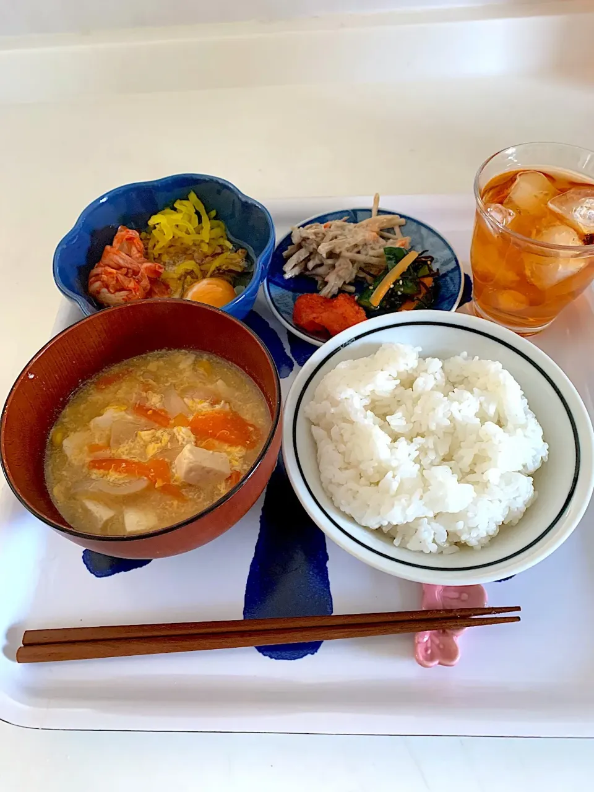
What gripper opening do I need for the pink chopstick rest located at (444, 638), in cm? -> 2.2 centimetres
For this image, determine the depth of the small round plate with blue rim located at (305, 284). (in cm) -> 50.1 centimetres
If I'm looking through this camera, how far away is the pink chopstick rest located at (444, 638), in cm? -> 37.8 centimetres
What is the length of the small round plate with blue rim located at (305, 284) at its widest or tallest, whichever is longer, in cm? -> 11.2 centimetres
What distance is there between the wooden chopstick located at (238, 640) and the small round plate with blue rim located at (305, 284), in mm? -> 216 millimetres
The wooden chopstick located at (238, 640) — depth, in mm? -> 374 millimetres
